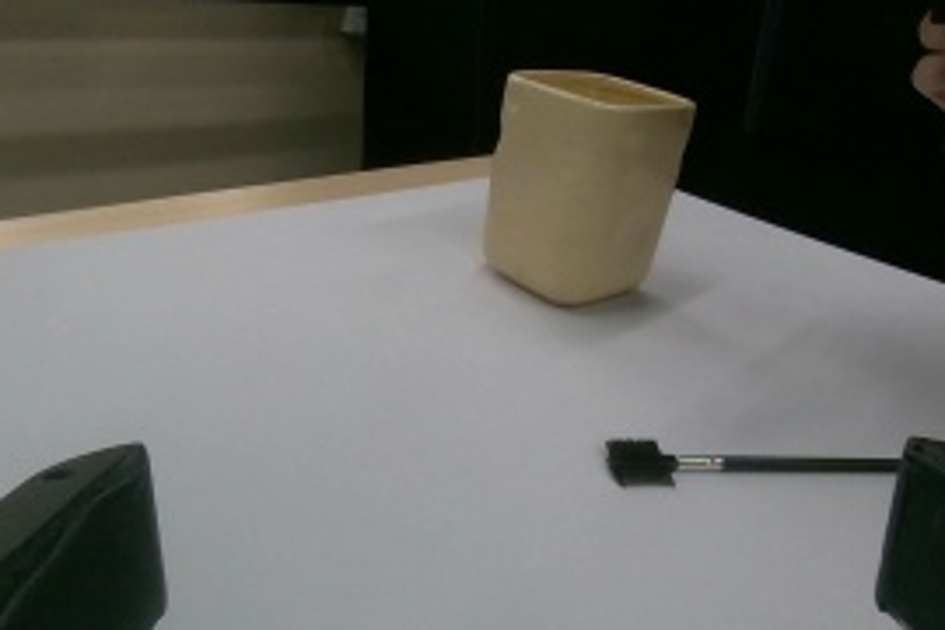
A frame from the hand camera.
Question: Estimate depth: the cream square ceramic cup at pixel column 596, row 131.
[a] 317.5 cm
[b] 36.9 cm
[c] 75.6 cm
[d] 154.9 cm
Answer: b

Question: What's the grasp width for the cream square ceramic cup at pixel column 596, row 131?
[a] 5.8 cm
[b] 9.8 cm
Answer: b

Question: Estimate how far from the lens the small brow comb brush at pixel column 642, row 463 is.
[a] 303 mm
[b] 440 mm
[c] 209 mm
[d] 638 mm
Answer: a

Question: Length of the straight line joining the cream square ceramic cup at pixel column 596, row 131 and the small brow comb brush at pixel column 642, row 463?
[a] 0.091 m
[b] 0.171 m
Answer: b

